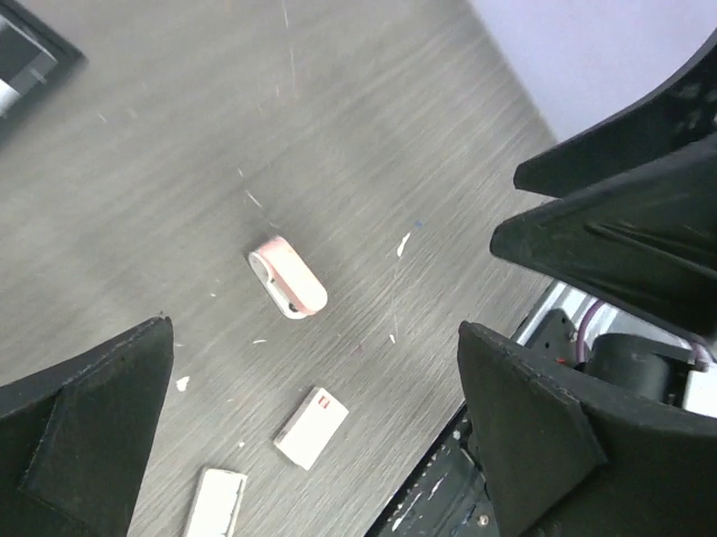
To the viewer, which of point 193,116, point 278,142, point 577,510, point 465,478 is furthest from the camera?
point 465,478

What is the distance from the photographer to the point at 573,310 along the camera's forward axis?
55.8cm

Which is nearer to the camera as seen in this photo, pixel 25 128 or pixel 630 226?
pixel 630 226

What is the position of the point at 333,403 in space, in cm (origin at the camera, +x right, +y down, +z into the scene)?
(-2.0, 10.6, 37.8)

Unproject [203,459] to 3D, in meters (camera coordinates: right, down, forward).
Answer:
(-0.111, 0.136, 0.335)

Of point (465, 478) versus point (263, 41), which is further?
point (465, 478)

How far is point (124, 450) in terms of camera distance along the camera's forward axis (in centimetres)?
10.9

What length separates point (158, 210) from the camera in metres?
0.349

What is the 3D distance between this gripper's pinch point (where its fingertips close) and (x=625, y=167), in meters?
0.194

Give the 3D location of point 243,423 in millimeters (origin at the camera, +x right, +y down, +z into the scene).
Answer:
(-86, 116, 354)

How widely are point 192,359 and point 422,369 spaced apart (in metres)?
0.209

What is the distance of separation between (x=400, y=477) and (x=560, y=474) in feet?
1.172

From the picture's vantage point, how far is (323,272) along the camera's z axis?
41.2 centimetres

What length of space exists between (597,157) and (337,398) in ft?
0.849

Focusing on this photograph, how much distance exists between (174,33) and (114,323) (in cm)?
23.7

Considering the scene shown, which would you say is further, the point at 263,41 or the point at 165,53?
the point at 263,41

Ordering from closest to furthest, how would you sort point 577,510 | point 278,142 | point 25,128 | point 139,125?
point 577,510, point 25,128, point 139,125, point 278,142

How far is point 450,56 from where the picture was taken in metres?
0.545

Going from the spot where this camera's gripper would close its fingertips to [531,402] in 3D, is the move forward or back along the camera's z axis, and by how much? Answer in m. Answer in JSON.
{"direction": "back", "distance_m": 0.048}

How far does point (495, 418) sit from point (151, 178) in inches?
12.40

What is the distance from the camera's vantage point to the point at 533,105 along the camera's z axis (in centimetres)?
60.5

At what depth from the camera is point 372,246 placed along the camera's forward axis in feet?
1.456

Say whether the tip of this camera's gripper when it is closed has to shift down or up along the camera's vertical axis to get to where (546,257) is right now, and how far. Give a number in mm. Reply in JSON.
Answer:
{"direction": "up", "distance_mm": 23}

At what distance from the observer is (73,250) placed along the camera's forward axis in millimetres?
314

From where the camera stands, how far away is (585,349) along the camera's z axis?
0.548 m

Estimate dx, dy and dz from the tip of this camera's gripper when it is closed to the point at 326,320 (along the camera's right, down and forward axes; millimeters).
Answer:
(-14, 25, 257)

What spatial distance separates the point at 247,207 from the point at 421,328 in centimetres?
19.5
